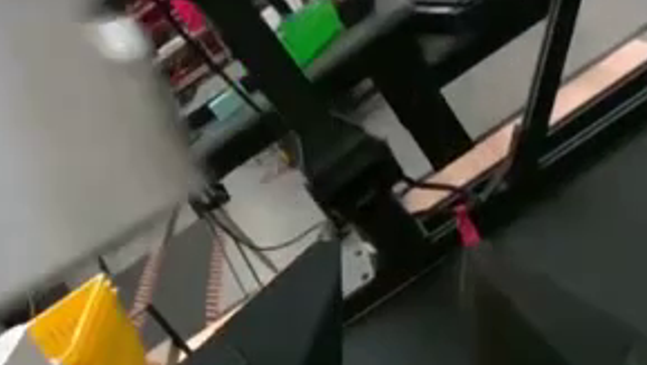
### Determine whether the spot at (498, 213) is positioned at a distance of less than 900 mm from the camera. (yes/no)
Yes

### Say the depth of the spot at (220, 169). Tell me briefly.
It's roughly 1110 mm from the lens.

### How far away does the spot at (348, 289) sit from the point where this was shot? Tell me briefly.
Somewhere near 727 mm.

